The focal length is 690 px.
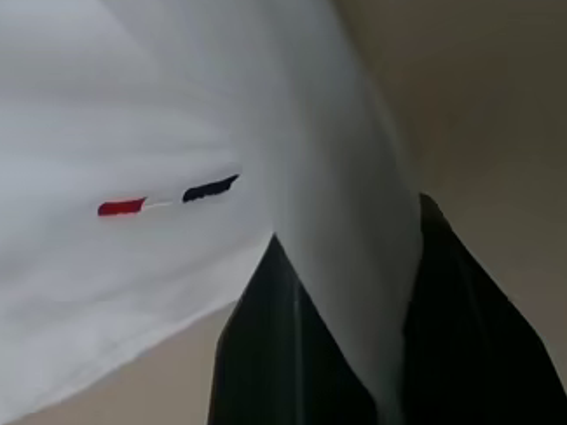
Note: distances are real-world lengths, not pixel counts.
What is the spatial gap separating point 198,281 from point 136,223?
1.8 centimetres

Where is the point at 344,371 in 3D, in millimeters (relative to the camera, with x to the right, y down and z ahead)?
(6, 15, 65)

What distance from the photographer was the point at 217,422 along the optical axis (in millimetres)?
63

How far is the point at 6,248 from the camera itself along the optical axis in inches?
6.42

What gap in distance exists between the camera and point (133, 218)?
0.490ft

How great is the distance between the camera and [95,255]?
0.156 metres

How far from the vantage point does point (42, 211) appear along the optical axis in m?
0.157

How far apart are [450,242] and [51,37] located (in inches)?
3.92

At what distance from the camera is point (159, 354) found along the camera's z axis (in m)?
0.158

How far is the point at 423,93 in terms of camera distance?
140mm

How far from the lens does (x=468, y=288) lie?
7.2 centimetres

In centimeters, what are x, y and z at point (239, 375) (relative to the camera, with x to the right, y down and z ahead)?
(-0.4, 1.5, 6.5)

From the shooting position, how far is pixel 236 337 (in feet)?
0.224

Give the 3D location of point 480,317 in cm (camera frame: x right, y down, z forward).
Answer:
(1.9, 1.0, 6.9)
